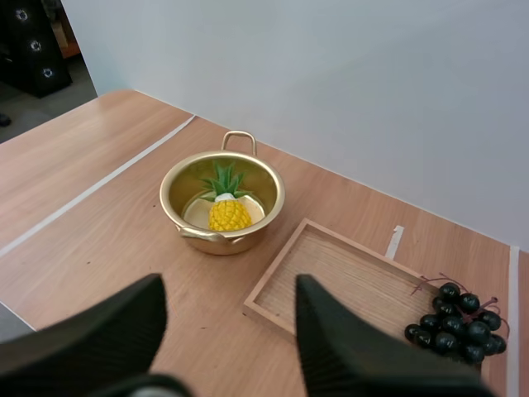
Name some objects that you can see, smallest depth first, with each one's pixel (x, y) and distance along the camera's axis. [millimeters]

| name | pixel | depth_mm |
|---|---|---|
| black grape bunch | [460, 329] | 329 |
| wooden tray | [376, 288] | 412 |
| yellow toy pineapple | [227, 213] | 419 |
| gold metal pot | [180, 189] | 464 |

